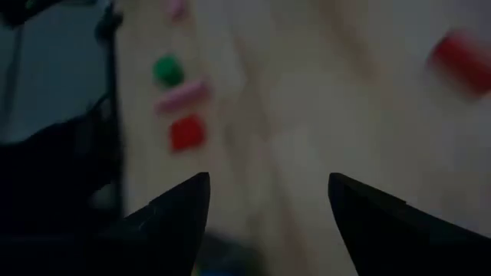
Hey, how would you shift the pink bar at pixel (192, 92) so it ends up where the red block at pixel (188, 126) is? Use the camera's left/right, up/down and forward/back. Left: 0.1cm; down: 4.5cm; back: 1.6cm
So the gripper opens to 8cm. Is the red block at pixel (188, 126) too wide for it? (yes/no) No
